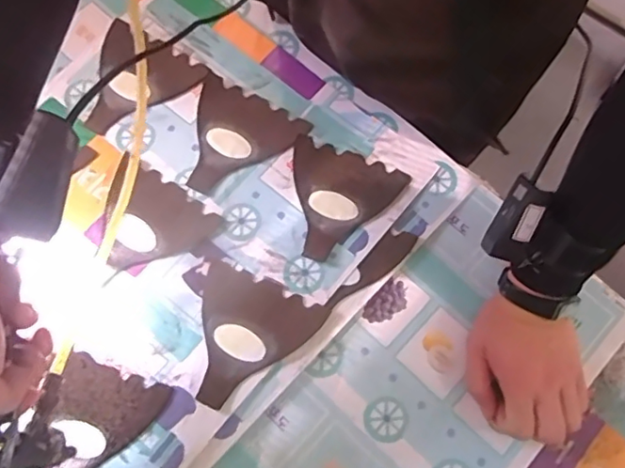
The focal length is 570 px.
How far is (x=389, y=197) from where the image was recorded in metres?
0.58

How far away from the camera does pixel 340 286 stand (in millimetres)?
551

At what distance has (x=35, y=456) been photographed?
425 millimetres

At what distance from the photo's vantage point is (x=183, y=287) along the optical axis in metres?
0.56

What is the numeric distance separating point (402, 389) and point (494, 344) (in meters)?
0.10

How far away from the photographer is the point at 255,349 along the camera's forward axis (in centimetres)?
52.7

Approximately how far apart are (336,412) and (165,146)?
1.053 ft

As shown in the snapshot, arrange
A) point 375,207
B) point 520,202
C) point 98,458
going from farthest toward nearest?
1. point 375,207
2. point 98,458
3. point 520,202

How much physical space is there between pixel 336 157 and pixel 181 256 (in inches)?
7.30

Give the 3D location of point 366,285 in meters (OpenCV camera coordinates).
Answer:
(0.053, 0.050, 0.554)

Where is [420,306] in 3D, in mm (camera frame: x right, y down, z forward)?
(106, 72, 554)

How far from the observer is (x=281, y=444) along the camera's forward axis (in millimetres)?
512

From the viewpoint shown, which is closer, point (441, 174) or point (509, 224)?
point (509, 224)

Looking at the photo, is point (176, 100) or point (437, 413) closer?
point (437, 413)

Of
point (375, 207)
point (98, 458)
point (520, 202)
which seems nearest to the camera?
point (520, 202)

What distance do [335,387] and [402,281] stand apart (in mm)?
122

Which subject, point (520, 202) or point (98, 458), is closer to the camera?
point (520, 202)

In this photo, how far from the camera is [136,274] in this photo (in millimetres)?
557

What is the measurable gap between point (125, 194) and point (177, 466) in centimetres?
24.0

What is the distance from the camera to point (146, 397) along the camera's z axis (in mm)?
519

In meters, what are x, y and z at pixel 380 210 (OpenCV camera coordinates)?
(0.070, -0.025, 0.579)

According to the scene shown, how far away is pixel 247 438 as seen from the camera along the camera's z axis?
51.4 centimetres

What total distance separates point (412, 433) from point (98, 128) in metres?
0.44
